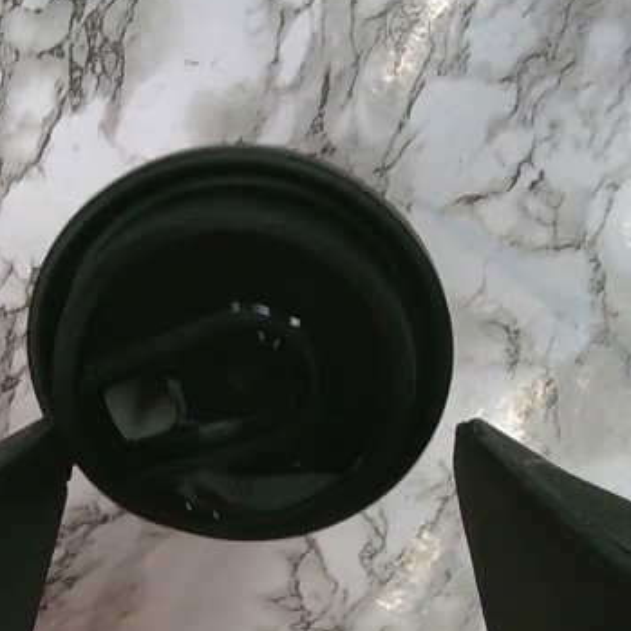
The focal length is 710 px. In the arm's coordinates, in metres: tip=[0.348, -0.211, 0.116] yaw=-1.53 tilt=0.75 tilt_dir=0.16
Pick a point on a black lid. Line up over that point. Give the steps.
Black lid: at (239, 299)
Spot straight below the gripper: (260, 434)
Offset right in the picture ≈ -0.003 m
Offset up in the picture ≈ 0.029 m
Picture right, in the arm's axes = (cos(yaw), sin(yaw)) = (cos(-1.53), sin(-1.53)) = (0.041, -0.999)
Picture up, in the arm's axes = (-sin(yaw), cos(yaw)) = (0.999, 0.041)
Move = offset right × picture right + offset up × picture up = -0.003 × (0.041, -0.999) + 0.029 × (0.999, 0.041) = (0.029, 0.004) m
Target = tip + move = (0.348, -0.211) + (0.029, 0.004) = (0.377, -0.207) m
Length of the move = √(0.029² + 0.004²) = 0.029 m
Already lined up (within 0.02 m)? 0.029 ≥ 0.02, so no
